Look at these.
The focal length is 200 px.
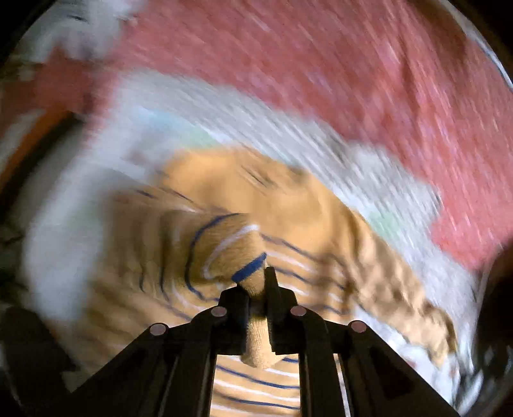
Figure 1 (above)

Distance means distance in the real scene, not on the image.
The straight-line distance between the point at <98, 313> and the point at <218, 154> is 31 cm.
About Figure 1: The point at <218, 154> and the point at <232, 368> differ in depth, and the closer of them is the point at <232, 368>.
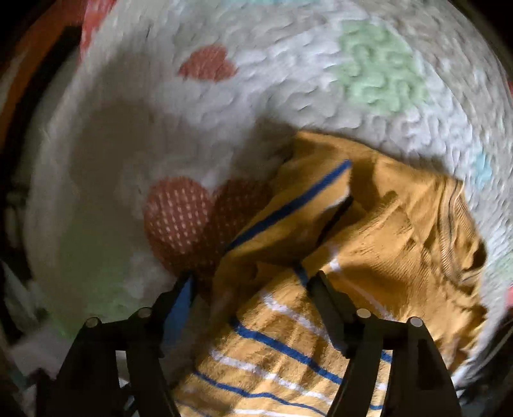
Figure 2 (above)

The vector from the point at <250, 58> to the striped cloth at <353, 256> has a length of 15 cm.
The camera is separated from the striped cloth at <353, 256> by 10 cm.
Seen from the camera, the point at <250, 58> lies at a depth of 11 cm.
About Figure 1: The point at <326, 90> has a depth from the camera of 27 cm.
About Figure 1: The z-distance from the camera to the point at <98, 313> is 18 cm.
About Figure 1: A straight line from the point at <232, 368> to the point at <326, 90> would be 42 cm long.
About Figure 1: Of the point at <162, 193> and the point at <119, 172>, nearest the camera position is the point at <162, 193>.
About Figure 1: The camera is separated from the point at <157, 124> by 36 cm.
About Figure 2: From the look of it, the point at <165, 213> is 12 cm from the camera.
